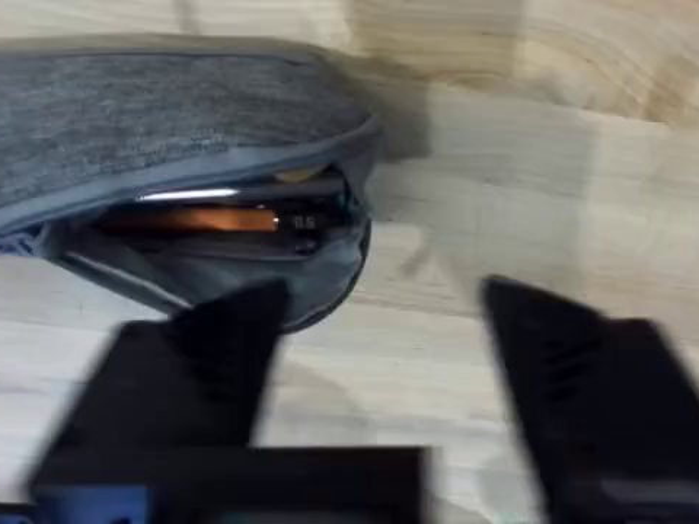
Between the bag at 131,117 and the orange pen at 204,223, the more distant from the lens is the orange pen.
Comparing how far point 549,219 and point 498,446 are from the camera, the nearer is point 549,219.
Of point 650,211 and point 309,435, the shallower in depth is point 650,211.
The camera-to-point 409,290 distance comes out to 31.4 centimeters.
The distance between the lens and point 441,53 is 23.8 centimeters.
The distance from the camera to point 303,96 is 19.7 centimeters.
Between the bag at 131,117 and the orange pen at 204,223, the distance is 7.2 centimeters.
